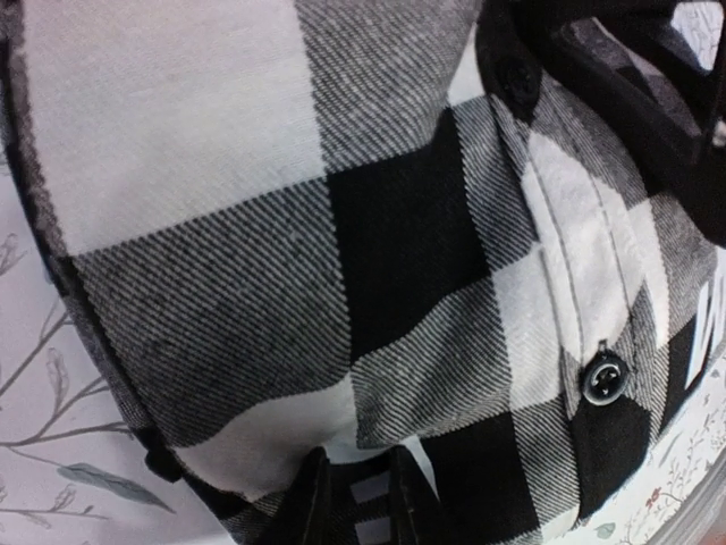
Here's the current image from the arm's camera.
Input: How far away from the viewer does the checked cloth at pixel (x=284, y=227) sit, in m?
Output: 0.056
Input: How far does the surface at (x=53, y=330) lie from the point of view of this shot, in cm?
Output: 7.5
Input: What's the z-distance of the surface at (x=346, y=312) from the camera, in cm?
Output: 6.4
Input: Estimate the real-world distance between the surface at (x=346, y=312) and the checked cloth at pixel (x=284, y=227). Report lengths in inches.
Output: 0.7
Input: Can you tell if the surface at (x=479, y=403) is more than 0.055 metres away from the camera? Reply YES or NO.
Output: YES
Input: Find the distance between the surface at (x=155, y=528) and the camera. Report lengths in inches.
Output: 3.3
